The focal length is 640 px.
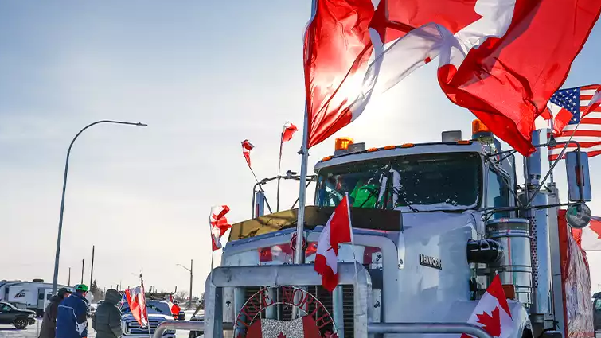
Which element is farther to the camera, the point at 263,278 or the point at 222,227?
the point at 222,227

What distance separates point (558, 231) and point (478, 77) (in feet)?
10.00

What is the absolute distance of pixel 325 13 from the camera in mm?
5795

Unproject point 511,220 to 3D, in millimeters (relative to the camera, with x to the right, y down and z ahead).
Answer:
(1705, 419, 5107)

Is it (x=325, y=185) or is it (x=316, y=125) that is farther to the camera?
(x=325, y=185)

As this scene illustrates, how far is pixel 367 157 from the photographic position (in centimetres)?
630

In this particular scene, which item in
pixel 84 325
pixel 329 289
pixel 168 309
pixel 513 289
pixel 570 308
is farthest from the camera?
pixel 168 309

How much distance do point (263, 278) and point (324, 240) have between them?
0.46 m

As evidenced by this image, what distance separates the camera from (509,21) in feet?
18.8

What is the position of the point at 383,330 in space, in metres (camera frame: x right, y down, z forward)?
(0.48, 0.93, 3.61)

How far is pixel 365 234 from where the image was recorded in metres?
4.21

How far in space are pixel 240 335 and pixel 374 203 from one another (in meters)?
2.20

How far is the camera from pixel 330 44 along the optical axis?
5.69 m

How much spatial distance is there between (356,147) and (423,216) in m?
1.99

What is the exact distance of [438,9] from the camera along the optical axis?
5.77 m

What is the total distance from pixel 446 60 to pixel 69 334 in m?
8.05

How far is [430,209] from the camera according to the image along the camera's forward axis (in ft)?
18.3

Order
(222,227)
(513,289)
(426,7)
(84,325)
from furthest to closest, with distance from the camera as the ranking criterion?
(222,227) > (84,325) > (426,7) > (513,289)

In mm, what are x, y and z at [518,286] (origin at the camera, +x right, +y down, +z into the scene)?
(1723, 930, 4956)

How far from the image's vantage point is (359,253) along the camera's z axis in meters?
4.20

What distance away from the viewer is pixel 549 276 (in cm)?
658

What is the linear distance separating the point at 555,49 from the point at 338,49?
189 cm

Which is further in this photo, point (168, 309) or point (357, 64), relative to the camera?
point (168, 309)
